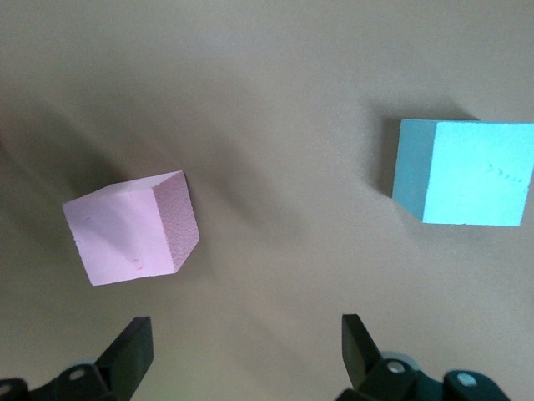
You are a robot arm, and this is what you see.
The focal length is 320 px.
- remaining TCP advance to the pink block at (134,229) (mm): 43
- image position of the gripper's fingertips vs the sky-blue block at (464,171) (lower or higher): lower
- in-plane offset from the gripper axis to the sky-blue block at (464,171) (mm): right by 124 / up by 74
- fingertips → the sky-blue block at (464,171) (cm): 14.8
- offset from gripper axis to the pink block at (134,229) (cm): left by 7.3 / up by 3.8
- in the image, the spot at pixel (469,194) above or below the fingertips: above
